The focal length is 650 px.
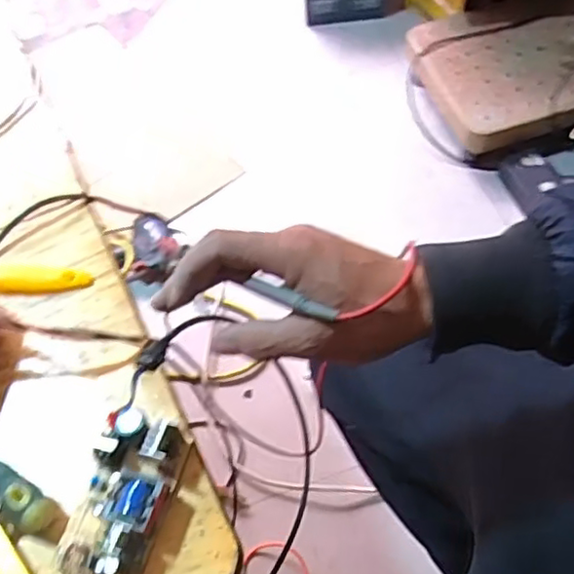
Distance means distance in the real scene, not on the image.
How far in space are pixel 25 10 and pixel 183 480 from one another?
133.5cm

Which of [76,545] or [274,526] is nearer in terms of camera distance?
[76,545]

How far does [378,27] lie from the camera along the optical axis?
56.68 inches

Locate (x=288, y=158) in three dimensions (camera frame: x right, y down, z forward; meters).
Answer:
(0.005, -0.253, 1.365)

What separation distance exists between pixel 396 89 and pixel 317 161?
20.4cm

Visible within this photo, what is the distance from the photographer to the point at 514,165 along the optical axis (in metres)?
1.172

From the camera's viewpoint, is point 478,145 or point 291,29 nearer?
point 478,145

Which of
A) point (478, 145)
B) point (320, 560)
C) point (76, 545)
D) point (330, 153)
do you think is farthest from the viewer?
point (330, 153)

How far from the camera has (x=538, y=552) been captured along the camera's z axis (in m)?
0.431

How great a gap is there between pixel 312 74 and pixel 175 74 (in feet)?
0.952

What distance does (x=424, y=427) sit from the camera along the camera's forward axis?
0.578 m

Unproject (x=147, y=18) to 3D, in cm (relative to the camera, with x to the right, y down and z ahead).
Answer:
(-30.7, -58.0, 151.7)

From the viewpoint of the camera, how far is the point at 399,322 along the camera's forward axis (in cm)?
36.6

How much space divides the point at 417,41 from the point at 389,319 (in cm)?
105.8

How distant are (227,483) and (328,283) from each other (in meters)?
0.650

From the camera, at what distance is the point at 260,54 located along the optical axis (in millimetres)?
1423

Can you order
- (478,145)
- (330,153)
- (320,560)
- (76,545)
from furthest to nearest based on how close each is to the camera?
(330,153), (478,145), (320,560), (76,545)

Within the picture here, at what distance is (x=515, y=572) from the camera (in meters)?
0.425

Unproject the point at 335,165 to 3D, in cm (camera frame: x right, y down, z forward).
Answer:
(10.0, -23.9, 136.1)

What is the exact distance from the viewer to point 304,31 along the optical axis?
1.445 m

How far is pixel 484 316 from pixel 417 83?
3.347 ft

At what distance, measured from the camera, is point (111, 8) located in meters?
1.531

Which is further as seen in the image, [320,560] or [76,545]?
[320,560]
